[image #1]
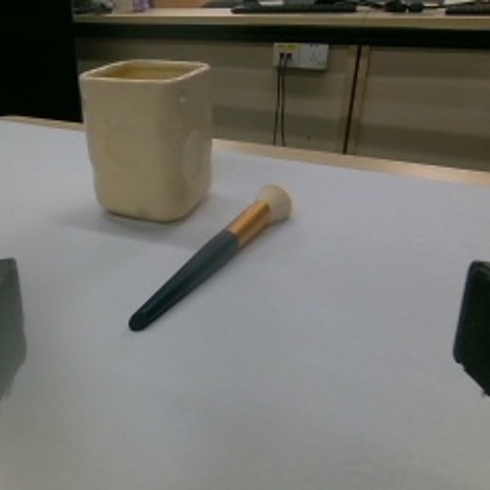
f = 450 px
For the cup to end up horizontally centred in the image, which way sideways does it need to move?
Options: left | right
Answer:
right
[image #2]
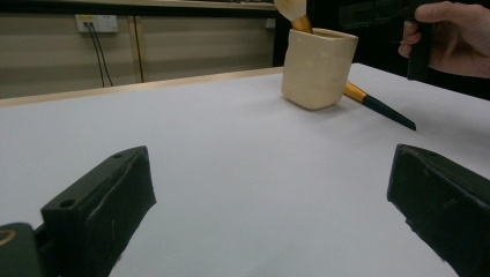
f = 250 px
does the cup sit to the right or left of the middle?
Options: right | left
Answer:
right
